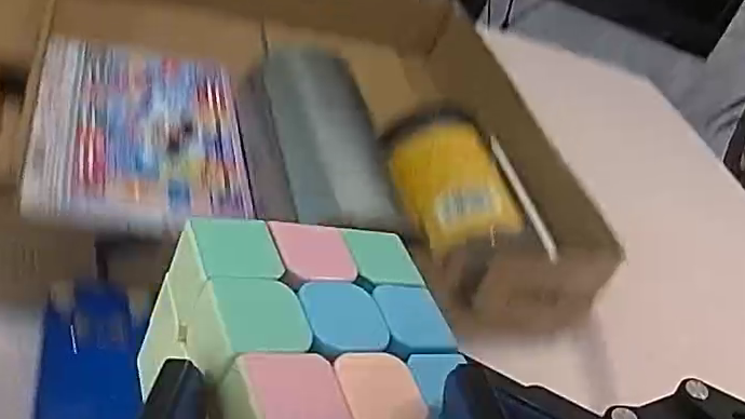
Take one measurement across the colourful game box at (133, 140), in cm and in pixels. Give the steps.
Real size ≈ 11.9 cm
Opposite edges: (34, 123), (246, 161)
Size in the image = √((246 - 34)² + (161 - 123)²) = 215 px
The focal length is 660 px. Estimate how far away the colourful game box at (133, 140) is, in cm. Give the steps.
Distance from the camera = focal length × real size / size in the image = 660 × 11.9 / 215 = 36.5 cm
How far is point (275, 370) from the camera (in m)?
0.127
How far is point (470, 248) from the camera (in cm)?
32.6
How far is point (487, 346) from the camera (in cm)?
38.3
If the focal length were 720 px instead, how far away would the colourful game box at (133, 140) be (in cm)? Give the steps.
Distance from the camera = focal length × real size / size in the image = 720 × 11.9 / 215 = 39.9 cm
